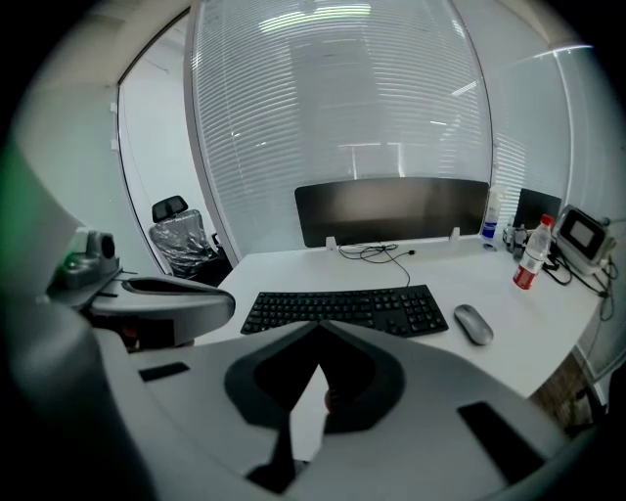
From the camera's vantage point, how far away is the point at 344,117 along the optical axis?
1.313ft

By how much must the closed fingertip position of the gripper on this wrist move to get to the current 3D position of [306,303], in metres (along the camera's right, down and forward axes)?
(-0.019, 0.077, 0.230)

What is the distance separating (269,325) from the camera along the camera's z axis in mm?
298

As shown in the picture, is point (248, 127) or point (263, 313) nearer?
point (263, 313)

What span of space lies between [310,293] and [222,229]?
1.786 feet

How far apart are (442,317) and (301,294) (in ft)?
1.072

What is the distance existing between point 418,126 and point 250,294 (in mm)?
799

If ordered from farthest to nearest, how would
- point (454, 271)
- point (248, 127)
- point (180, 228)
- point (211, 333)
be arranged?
point (180, 228)
point (248, 127)
point (454, 271)
point (211, 333)

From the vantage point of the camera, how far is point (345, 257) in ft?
1.722

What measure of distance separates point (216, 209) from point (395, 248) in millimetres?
775

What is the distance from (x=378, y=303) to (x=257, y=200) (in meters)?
0.567

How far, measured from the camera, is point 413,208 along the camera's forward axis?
1.560 ft

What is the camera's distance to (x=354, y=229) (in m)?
0.540

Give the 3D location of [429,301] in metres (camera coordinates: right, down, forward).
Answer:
(0.250, 0.118, 0.273)

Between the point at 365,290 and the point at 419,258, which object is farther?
the point at 419,258

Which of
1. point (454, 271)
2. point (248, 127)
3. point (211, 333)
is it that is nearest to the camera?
point (211, 333)

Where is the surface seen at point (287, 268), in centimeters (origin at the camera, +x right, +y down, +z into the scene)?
(-11.0, 7.1, 52.3)

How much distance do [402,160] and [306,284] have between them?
0.535 metres

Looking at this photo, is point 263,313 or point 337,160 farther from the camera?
point 337,160

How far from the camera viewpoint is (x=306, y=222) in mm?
546

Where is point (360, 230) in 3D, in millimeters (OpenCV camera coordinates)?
(160, -69, 539)

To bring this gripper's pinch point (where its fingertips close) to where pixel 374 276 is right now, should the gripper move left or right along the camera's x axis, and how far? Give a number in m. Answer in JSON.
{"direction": "right", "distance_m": 0.173}

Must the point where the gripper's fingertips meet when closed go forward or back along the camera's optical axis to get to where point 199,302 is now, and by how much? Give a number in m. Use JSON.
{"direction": "back", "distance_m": 0.024}

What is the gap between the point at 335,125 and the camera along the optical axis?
417 millimetres

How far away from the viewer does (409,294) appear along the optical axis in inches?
12.07

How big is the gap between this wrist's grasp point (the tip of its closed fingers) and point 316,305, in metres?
0.237

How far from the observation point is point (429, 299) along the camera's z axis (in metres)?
0.278
